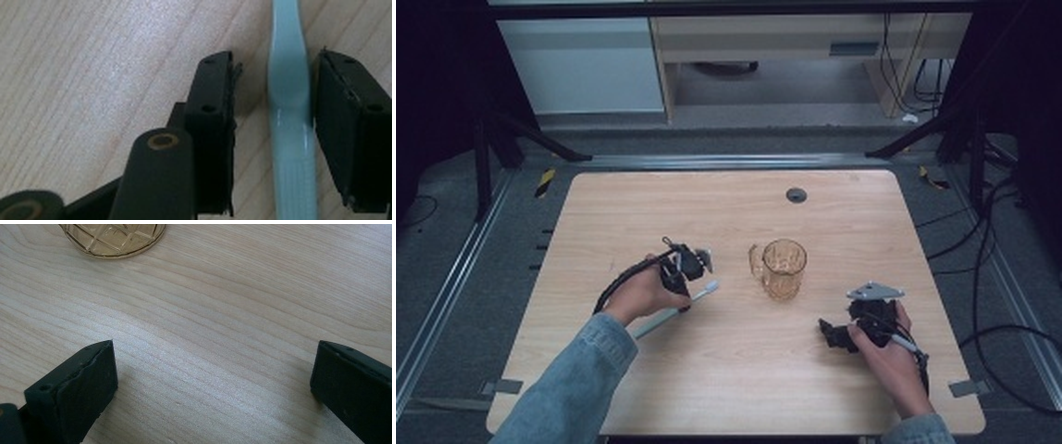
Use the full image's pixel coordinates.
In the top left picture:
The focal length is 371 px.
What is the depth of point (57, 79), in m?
0.114
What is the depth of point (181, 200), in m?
0.056
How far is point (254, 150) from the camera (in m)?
0.116
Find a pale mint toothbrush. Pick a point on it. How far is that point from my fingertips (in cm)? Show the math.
Where the fingertips would meet: at (270, 86), depth ≈ 11.4 cm
Pale mint toothbrush: at (288, 27), depth ≈ 10.4 cm
Forward = object depth − fingertip depth = 10.4 − 11.4 = -1.0 cm
Right of the fingertips ≈ 0.4 cm
Down from the fingertips ≈ -1.7 cm
Straight-line distance = √(forward² + right² + down²) = √((-1.0)² + 0.4² + (-1.7)²) = 2.0 cm
